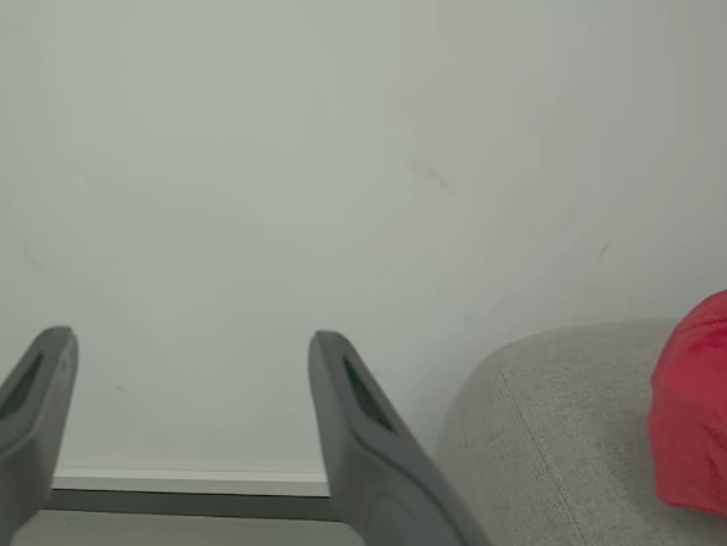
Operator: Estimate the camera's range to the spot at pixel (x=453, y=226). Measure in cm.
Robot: Depth: 61.6 centimetres.
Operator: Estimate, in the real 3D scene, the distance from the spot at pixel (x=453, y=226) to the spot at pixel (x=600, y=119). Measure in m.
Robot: Close to 0.147 metres.
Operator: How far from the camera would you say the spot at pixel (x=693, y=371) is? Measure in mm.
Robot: Estimated at 320 millimetres.
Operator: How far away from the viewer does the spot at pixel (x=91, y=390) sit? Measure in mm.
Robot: That's 660 millimetres.
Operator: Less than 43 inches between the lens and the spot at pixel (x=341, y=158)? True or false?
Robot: True
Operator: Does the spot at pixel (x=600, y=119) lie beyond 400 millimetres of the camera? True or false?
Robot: True
